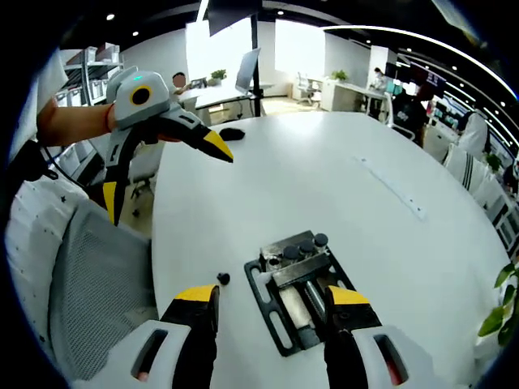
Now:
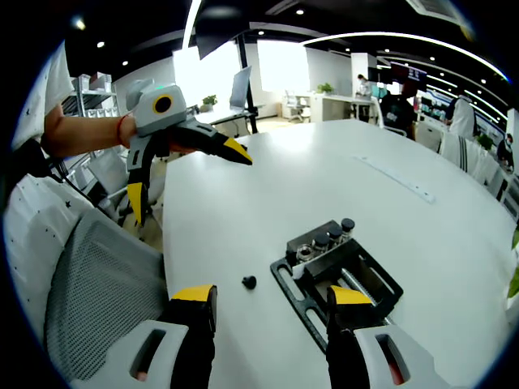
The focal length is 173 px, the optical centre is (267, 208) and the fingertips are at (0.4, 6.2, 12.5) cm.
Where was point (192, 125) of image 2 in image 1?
[175, 115]
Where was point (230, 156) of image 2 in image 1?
[211, 152]
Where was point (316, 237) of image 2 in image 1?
[286, 250]
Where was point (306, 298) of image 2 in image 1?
[271, 301]
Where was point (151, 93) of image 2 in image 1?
[129, 84]
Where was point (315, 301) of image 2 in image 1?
[279, 305]
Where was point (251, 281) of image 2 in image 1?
[225, 278]
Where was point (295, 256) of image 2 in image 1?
[265, 263]
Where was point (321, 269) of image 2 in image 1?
[287, 279]
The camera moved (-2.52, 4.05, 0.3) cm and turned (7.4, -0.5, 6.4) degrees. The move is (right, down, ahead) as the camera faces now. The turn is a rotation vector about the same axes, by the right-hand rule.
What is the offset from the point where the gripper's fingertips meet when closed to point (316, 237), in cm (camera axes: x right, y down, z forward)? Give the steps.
Match in image 1: (286, 250)
Lens distortion: small
Without the rotation = (286, 250) rotated by (-7.4, 0.5, -6.4) degrees = (294, 272)
Shift in y = 272 − 237 = 35 px
Pixels from centre = 272 − 208 = 64 px
Depth = (focal length × move down − pixels from centre × move ahead) ÷ shift = (173 × 4.05 − 64 × 0.3) ÷ 35 = (700.65 − 19.2) ÷ 35 = 681.45 ÷ 35 = 19.5 cm
Right of the camera ≈ 5.7 cm
Down from the camera ≈ 3.5 cm
From the fingertips = (right, down, depth) − fingertips = (5.7, 3.5, 19.5) − (0.4, 6.2, 12.5) = (5.3, -2.7, 7.0) cm
Between the fingers? no
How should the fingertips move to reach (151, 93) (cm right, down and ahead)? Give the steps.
Match in image 1: (129, 84)
Lens distortion: too large to triangulate
Depth ≈ 13.7 cm
Right of the camera ≈ -14.0 cm
Down from the camera ≈ -13.8 cm
From the fingertips = (right, down, depth) − fingertips = (-14.0, -13.8, 13.7) − (0.4, 6.2, 12.5) = (-14.4, -20.0, 1.2) cm
Between the fingers? no
